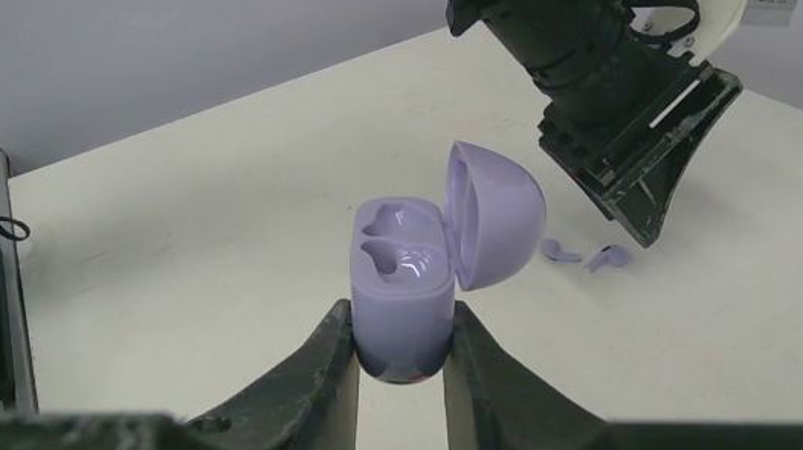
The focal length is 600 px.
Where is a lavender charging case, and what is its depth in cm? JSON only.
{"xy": [409, 247], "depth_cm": 11.7}
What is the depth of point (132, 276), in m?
0.490
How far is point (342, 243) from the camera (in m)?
0.495
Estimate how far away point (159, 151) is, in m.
0.646
